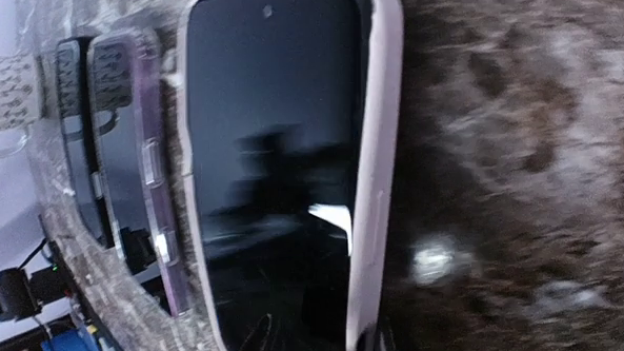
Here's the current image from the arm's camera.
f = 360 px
Query: How far does the patterned mug at (22, 98) sit from the gripper fingertips? Reply in plain English.
Result: Measured at the fingertips, my distance to the patterned mug at (22, 98) is 41.0 centimetres.
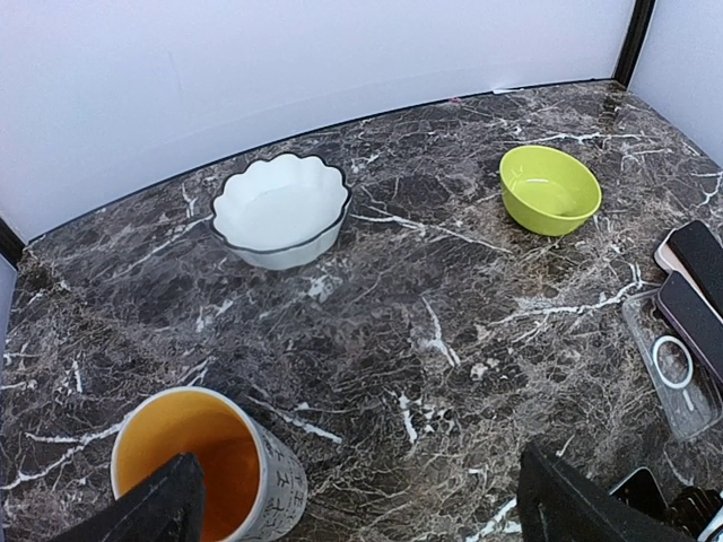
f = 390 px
Query: How far does the black phone case at (679, 302) sit from the gripper fingertips? Reply in plain English.
Result: Measured at the fingertips, my distance to the black phone case at (679, 302) is 38.0 centimetres.
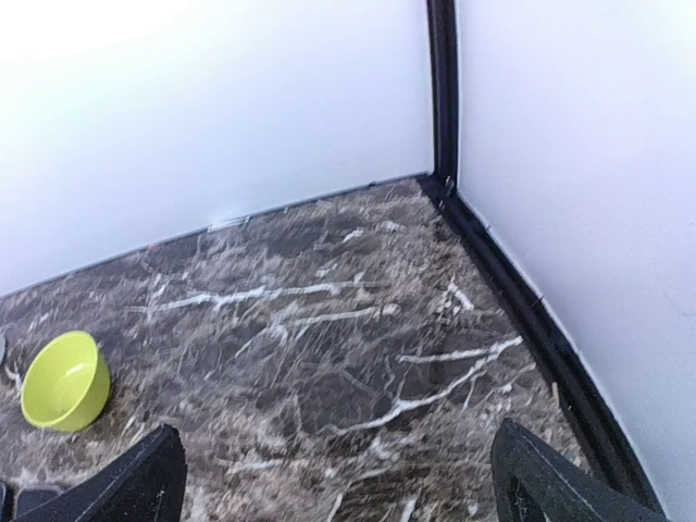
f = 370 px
Query: How far does the green bowl at (66, 386) sit from the gripper fingertips? Reply in plain English.
Result: Measured at the fingertips, my distance to the green bowl at (66, 386) is 39.5 centimetres.
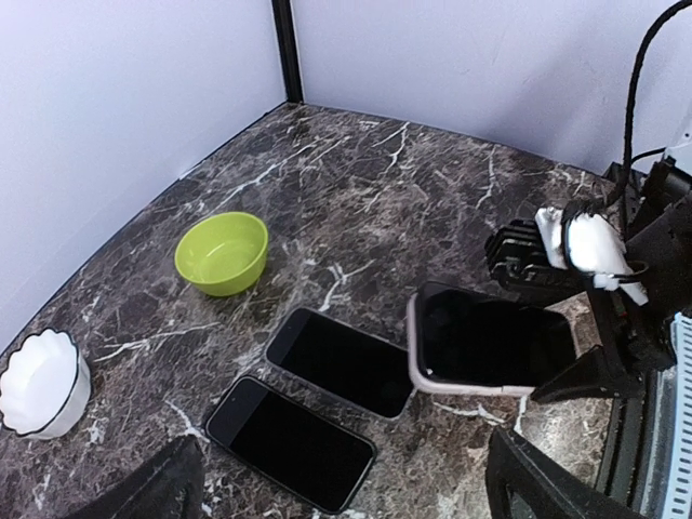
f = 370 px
Query: How far does the white scalloped bowl at (47, 378) sit from the gripper fingertips? Reply in plain English.
Result: Measured at the fingertips, my distance to the white scalloped bowl at (47, 378) is 44.8 centimetres.
